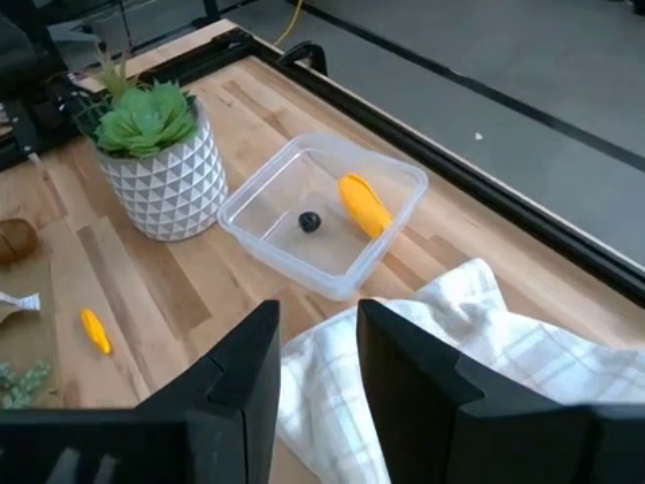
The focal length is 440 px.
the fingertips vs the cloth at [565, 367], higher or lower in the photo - higher
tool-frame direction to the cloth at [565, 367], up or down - down
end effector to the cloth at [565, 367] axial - 18.6 centimeters
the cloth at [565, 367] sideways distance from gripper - right 21.0 centimeters
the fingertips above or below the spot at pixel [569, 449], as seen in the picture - above
